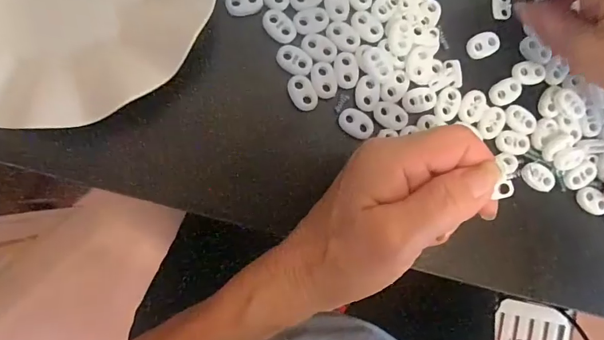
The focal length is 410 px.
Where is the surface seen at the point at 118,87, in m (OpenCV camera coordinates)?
(-0.100, -0.045, 0.228)

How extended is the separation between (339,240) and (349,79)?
11.3 centimetres

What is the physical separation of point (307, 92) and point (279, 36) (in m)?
0.038

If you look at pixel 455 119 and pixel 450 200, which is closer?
pixel 450 200

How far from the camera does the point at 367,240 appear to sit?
176 millimetres

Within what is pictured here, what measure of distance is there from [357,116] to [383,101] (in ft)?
0.063

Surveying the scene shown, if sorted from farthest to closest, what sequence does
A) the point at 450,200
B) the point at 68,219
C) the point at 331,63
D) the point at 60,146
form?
the point at 68,219
the point at 331,63
the point at 60,146
the point at 450,200

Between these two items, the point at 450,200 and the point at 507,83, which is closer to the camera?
the point at 450,200

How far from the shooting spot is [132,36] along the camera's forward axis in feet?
0.777

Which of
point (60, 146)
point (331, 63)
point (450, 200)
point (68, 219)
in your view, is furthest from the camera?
point (68, 219)

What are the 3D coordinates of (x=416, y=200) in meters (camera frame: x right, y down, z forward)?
(0.050, 0.013, 0.176)

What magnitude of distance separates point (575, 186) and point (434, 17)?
144 mm

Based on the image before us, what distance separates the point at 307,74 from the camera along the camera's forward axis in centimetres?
25.0

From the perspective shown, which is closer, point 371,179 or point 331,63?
point 371,179

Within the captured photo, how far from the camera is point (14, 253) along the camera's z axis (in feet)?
2.807

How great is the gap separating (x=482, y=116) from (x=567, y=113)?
0.182ft

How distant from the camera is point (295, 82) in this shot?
25.0 cm

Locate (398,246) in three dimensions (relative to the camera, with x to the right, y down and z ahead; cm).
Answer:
(4.0, 3.2, 17.0)

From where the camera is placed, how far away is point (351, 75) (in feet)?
0.833

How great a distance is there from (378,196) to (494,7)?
181mm

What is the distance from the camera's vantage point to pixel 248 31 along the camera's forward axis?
0.819 ft

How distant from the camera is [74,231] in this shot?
93.3 cm

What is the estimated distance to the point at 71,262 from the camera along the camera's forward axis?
95.2 cm
